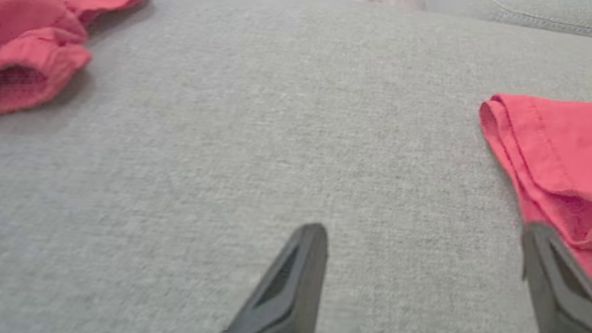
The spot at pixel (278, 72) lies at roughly 279mm from the camera.
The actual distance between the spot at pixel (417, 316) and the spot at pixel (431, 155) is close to 85mm.
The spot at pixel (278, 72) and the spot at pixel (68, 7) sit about 118mm from each other.
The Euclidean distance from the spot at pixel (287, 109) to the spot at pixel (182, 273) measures 102mm.
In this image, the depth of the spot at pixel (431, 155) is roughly 217mm.
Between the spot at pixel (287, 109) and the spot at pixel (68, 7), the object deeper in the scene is the spot at pixel (68, 7).
